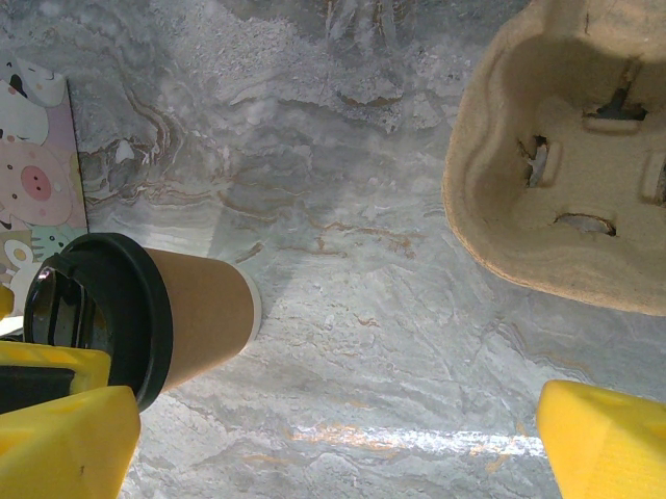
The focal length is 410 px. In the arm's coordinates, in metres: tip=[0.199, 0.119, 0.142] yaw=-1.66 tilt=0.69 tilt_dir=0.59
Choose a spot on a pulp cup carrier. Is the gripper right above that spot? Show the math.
Pulp cup carrier: at (572, 156)
Where the gripper would land: (453, 333)
Error right in the picture ≈ 0.057 m
Error up in the picture ≈ 0.078 m
Picture right, in the arm's axes = (cos(yaw), sin(yaw)) = (cos(-1.66), sin(-1.66)) = (-0.089, -0.996)
Picture up, in the arm's axes = (-sin(yaw), cos(yaw)) = (0.996, -0.089)
Move = error right · picture right + error up · picture up = 0.057 · (-0.089, -0.996) + 0.078 · (0.996, -0.089) = (0.073, -0.064) m
New position = tip + move = (0.199, 0.119) + (0.073, -0.064) = (0.272, 0.055) m
Length of the move = √(0.073² + (-0.064)²) = 0.097 m
Lined up (within 0.02 m)? 0.097 ≥ 0.02, so no
